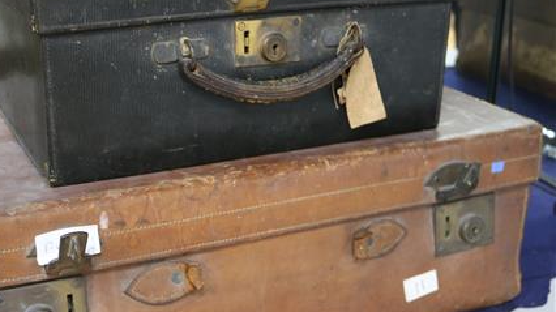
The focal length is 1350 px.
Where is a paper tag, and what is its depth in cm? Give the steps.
Position in the image: (363, 93)
Opposite edges: (364, 48), (364, 124)
Span in the image = 124 − 48 = 76 px
Actual span ≈ 7.0 cm
Depth = focal length × actual span ÷ span in the image = 1350 × 7.0 ÷ 76 = 124.3 cm
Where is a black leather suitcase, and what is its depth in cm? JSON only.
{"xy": [206, 37], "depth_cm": 117.4}
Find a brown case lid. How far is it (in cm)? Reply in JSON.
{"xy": [146, 216], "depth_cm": 115.9}
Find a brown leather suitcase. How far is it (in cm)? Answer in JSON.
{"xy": [178, 252], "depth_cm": 117.9}
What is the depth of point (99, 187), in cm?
116.3
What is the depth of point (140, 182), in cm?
117.6
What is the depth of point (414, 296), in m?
1.30
